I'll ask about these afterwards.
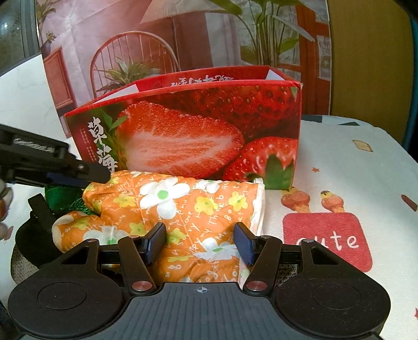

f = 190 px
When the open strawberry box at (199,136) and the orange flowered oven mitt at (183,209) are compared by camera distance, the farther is the open strawberry box.
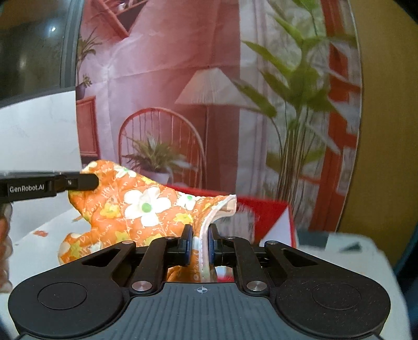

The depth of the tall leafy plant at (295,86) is 465 millimetres.
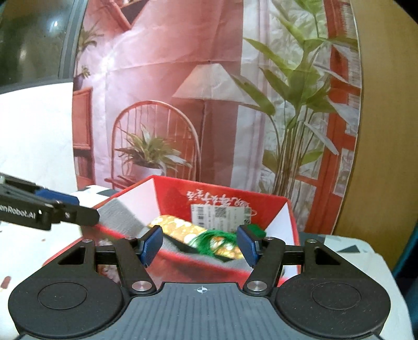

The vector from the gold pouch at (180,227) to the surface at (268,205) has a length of 175 millimetres.
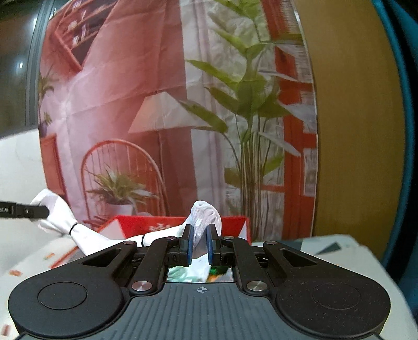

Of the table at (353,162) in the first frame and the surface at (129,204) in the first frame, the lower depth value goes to the surface at (129,204) in the first frame.
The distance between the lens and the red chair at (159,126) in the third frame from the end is 680 millimetres.
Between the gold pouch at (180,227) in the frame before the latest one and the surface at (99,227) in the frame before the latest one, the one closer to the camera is the surface at (99,227) in the frame before the latest one.
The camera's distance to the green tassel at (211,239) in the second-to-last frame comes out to 322 millimetres.
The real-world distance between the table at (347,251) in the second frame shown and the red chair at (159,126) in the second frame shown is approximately 720 millimetres.
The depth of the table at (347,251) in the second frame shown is 370 millimetres.
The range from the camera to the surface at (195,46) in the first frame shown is 506 millimetres.
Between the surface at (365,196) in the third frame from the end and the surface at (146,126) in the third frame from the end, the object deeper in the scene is the surface at (146,126) in the third frame from the end.
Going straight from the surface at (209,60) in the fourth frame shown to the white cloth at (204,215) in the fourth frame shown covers 536 millimetres.
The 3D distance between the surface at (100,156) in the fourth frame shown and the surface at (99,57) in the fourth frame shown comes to 404 millimetres.
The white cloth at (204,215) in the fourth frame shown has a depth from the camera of 136 millimetres.
